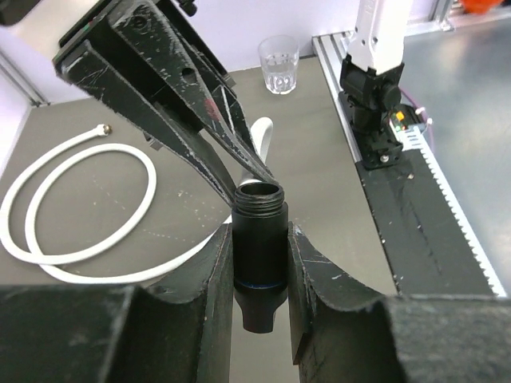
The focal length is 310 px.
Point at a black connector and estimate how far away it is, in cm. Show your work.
Pixel: (259, 263)
Edges: (259, 181), (259, 333)
Span in pixels = 333 − 181 = 152 px
Physical span ≈ 6.7 cm
Depth = focal length × physical span ÷ span in pixels = 310 × 6.7 ÷ 152 = 13.7 cm
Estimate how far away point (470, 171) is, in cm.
50.9
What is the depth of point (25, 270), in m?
0.508
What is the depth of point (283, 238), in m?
0.126
